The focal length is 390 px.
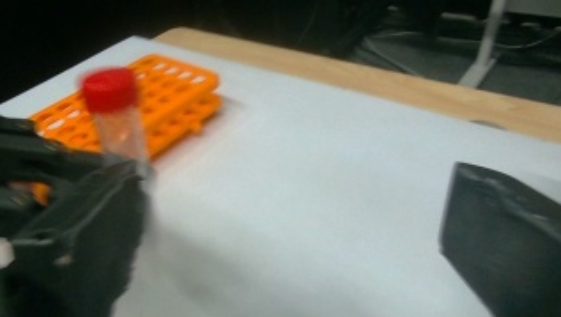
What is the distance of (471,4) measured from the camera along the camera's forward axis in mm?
1910

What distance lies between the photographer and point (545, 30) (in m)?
1.812

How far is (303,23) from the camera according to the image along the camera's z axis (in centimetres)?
160.1

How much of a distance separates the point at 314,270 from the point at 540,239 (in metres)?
0.218

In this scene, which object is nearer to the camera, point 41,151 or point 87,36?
point 41,151

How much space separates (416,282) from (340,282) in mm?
51

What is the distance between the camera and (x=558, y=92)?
1494mm

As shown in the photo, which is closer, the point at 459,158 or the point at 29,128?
the point at 29,128

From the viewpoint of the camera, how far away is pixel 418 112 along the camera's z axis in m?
0.412

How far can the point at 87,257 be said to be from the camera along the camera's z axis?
6.5 centimetres

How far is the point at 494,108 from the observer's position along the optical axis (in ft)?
1.443

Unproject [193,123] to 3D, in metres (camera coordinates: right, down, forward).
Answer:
(-0.092, -0.037, 0.401)

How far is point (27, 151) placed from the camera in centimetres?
17.3

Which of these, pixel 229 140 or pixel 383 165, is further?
pixel 229 140

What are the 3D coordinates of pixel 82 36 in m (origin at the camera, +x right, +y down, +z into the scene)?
(-0.587, -0.362, 1.094)

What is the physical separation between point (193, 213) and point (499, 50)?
181.1 cm

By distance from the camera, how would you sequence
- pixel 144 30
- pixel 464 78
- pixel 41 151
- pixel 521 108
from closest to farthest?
pixel 41 151 → pixel 521 108 → pixel 144 30 → pixel 464 78

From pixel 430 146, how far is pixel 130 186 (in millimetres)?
336

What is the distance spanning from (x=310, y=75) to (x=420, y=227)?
292 millimetres

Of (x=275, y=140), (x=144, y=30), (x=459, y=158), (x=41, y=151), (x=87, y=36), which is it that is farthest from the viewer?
(x=144, y=30)

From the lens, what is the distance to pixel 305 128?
1.336 ft

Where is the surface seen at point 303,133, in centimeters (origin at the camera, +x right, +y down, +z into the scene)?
(2.3, -2.6, 40.0)

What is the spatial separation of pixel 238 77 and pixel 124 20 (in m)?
0.952
